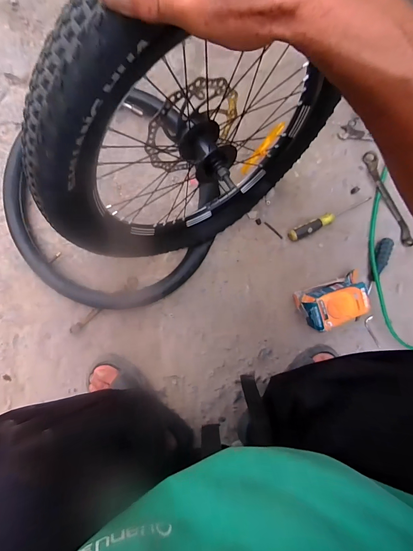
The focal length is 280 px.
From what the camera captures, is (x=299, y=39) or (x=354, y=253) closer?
(x=299, y=39)

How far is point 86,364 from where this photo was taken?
61.9 cm

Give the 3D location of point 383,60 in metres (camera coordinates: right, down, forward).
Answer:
(0.102, -0.123, 0.158)

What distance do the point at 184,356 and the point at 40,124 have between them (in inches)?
19.99

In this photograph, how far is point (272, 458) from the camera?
10.16 inches

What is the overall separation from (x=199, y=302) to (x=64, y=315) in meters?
0.296

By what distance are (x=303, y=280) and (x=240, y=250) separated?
155 mm

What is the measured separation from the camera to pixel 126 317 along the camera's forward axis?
612 millimetres

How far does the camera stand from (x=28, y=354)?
61.0 cm

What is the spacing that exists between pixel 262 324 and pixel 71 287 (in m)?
0.429

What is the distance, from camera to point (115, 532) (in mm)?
233

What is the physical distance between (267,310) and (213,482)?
39.8 centimetres

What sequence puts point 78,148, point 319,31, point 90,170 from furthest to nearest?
1. point 90,170
2. point 78,148
3. point 319,31

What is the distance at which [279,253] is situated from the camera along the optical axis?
1.996ft

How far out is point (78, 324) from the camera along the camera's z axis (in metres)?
0.604

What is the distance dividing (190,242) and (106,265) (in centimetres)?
19.6

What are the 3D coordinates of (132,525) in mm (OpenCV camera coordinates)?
(-64, 217, 239)

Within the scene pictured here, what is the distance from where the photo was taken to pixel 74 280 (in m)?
0.597

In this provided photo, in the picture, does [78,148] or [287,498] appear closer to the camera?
[287,498]

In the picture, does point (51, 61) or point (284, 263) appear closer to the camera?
point (51, 61)

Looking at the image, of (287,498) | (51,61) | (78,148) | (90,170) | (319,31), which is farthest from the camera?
(90,170)

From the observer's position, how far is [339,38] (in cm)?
16.1

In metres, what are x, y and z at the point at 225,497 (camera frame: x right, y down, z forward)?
(0.017, 0.202, 0.251)
